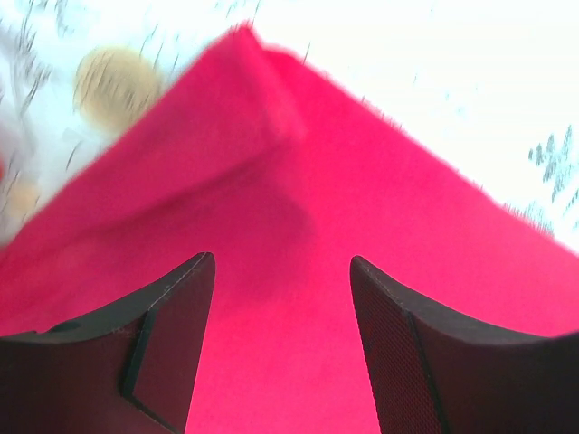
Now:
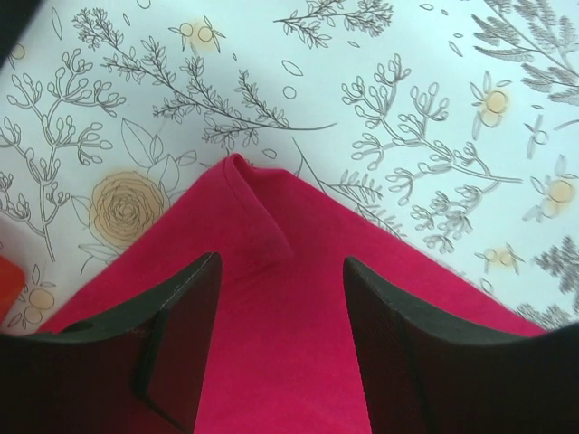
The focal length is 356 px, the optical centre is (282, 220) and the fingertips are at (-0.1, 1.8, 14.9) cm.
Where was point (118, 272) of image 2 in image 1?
[110, 163]
